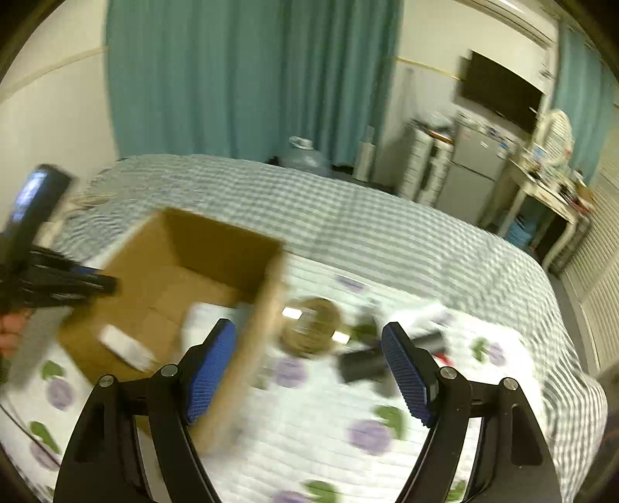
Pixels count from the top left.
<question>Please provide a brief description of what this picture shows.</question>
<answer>The picture shows a black gripper with blue pads above a bed on which an open cardboard box and several small objects rest, with a second dark device at the left and curtains, a small refrigerator and a wall-mounted screen in the background.</answer>
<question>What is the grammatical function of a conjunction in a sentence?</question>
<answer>A conjunction connects words, phrases or clauses.</answer>
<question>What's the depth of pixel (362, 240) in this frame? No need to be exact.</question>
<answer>40 centimeters</answer>
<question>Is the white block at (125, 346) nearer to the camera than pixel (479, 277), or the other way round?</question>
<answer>the white block at (125, 346)</answer>
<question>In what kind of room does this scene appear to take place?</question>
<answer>A bedroom</answer>
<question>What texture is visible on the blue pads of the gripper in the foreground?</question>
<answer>The blue pads have a ridged texture of fine parallel lines.</answer>
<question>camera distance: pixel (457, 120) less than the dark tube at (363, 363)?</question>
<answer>no</answer>
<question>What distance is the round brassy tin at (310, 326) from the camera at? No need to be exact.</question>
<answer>28 centimeters</answer>
